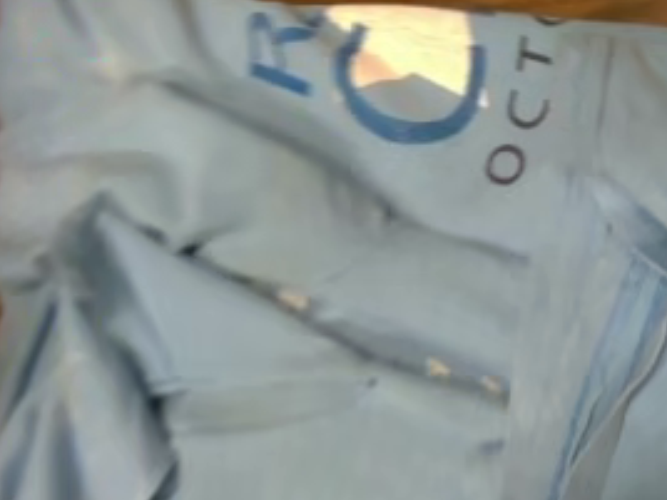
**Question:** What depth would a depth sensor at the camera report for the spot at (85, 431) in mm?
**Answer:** Around 320 millimetres

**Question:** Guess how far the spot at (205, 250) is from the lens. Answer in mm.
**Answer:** Around 312 millimetres

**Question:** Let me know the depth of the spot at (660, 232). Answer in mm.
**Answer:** Around 236 millimetres

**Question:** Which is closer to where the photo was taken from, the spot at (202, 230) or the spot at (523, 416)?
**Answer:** The spot at (523, 416)

